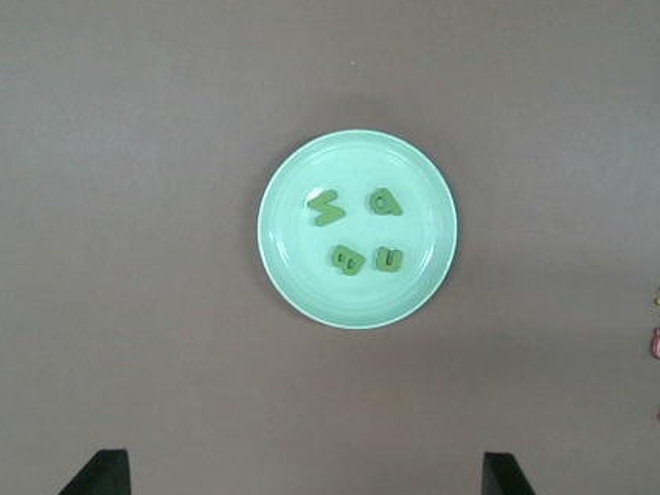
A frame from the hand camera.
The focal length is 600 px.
1. Depth reading at the spot at (291, 128)?
(A) 88.9 cm (B) 61.7 cm (C) 128.1 cm (D) 184.5 cm
(B) 61.7 cm
2. How far into the scene is the spot at (384, 469), counting from the camera?
(A) 65.4 cm (B) 281.3 cm (C) 31.5 cm (D) 135.7 cm
(A) 65.4 cm
3. Checking: how far is the spot at (379, 377) from the spot at (38, 408)?
(A) 24.9 cm (B) 36.5 cm
(B) 36.5 cm
4. How far away does the spot at (432, 484) sit from the point where this was shot?
(A) 35.1 cm (B) 18.7 cm (C) 65.7 cm (D) 10.0 cm
(C) 65.7 cm
5. Estimate the camera's range to the spot at (642, 121).
(A) 62.5 cm (B) 39.0 cm
(A) 62.5 cm
